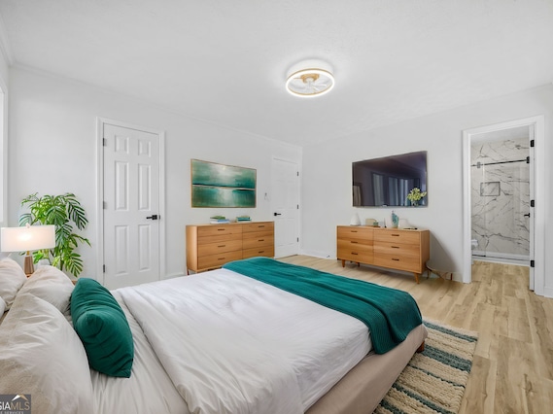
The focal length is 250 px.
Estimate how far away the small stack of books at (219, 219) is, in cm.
401.0
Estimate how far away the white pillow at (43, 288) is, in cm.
121.5
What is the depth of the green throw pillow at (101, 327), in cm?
90.7
